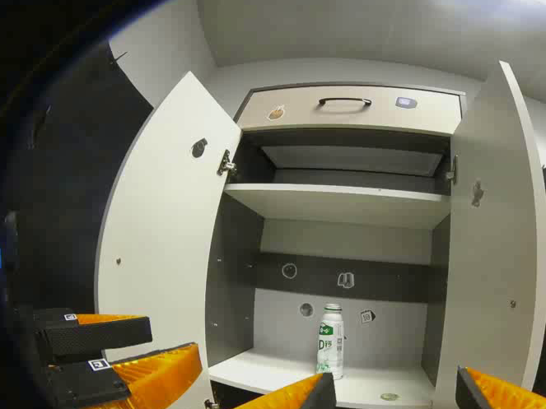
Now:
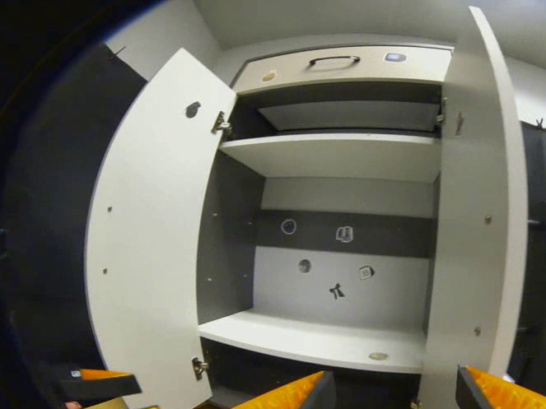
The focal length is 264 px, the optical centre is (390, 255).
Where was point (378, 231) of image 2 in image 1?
[379, 278]
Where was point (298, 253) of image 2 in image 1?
[299, 296]
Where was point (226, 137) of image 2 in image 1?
[230, 178]
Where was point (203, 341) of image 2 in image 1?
[212, 384]
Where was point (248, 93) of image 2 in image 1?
[253, 130]
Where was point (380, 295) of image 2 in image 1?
[382, 338]
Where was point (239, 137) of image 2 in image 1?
[243, 178]
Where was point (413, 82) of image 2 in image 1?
[423, 133]
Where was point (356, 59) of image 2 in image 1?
[367, 103]
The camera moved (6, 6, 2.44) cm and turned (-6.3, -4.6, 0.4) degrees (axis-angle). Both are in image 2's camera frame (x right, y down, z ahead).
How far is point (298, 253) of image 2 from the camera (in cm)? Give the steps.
Same point in image 1: (299, 296)
Lens distortion: too large to triangulate
Depth by eye ≈ 69.5 cm
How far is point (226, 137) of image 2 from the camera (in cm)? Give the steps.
Same point in image 1: (230, 178)
Lens distortion: too large to triangulate
Depth by eye ≈ 46.0 cm
